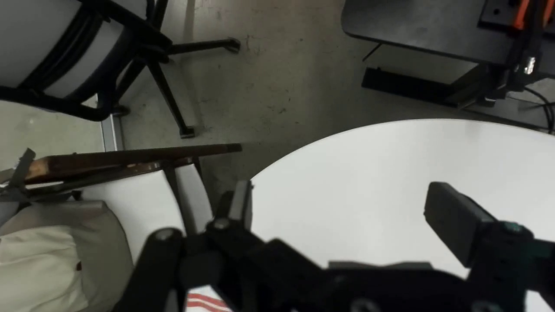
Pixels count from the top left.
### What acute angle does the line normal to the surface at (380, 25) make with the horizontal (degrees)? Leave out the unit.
89

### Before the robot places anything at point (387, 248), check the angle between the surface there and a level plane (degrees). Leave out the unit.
0

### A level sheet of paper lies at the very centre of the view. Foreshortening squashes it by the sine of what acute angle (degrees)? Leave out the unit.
74

